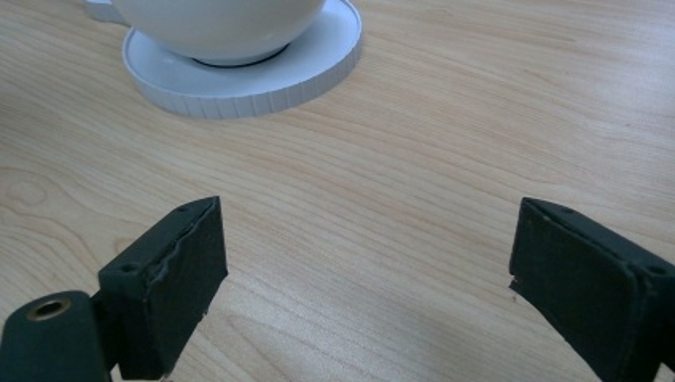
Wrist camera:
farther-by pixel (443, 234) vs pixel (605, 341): 0.094 metres
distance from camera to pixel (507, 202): 0.164 metres
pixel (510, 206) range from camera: 0.163 metres
